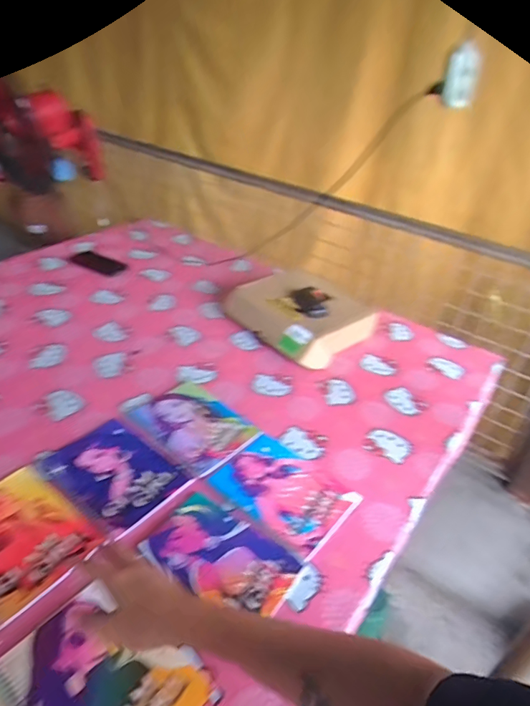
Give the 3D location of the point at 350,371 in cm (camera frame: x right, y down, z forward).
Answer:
(18.7, 4.2, 103.3)

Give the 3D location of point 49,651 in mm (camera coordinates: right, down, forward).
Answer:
(-243, 337, 532)

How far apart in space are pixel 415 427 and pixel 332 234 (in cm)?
68.7

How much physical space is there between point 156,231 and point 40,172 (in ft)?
2.21

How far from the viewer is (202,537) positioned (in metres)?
0.67

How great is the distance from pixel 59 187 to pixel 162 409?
4.757 ft

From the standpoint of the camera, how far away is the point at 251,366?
103.6 centimetres

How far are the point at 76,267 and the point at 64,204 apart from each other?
2.486 ft

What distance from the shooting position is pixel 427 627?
5.039ft

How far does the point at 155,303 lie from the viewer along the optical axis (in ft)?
3.99

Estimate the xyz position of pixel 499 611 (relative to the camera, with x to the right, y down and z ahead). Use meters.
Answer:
(0.763, 0.842, 1.536)

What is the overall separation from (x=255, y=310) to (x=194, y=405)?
0.940 ft

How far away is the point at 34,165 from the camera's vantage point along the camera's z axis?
181.0cm

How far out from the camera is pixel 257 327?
108.1 centimetres

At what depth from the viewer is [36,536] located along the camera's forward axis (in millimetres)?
648

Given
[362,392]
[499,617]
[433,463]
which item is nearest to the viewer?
[433,463]

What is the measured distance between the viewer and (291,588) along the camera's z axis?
2.030 feet

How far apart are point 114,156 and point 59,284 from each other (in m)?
0.86

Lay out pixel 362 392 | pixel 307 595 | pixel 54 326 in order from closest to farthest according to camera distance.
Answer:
pixel 307 595
pixel 362 392
pixel 54 326

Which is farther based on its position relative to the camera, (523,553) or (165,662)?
(523,553)

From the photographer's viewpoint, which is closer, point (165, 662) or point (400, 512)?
point (165, 662)

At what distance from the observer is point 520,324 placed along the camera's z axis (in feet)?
3.81

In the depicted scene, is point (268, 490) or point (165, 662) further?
point (268, 490)
